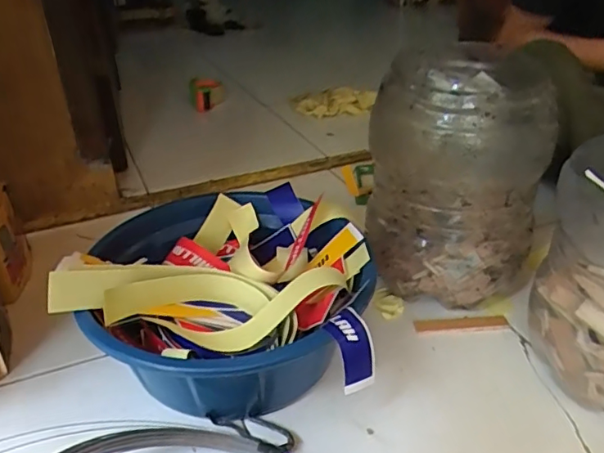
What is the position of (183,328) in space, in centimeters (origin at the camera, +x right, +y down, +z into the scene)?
(-14.3, 12.3, 64.5)

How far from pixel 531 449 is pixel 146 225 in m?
0.559

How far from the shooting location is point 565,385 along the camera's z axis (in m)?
0.621

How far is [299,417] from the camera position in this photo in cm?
63.6

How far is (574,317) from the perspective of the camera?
609 mm

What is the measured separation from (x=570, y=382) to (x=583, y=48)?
590mm

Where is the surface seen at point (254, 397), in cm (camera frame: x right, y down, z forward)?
(-5.4, 19.7, 61.2)

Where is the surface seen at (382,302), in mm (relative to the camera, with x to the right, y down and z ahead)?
(121, 115, 804)

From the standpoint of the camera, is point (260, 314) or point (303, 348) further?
point (260, 314)

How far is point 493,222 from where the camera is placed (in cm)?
69.8

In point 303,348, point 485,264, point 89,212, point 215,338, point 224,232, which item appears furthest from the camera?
point 89,212

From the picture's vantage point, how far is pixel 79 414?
0.646 m

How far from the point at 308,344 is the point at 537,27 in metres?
0.809

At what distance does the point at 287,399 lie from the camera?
64.3 cm

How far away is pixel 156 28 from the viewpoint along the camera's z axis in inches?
80.93

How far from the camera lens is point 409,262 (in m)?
0.756

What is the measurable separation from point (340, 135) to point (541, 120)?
0.723 m

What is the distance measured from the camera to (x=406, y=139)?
686mm

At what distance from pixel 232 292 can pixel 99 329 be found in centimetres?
17.0

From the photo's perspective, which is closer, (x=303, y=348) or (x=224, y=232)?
(x=303, y=348)

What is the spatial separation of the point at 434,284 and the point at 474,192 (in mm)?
143

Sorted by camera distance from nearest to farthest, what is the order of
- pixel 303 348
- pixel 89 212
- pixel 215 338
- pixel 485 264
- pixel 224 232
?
pixel 303 348 → pixel 215 338 → pixel 485 264 → pixel 224 232 → pixel 89 212

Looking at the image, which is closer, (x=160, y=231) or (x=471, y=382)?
(x=471, y=382)
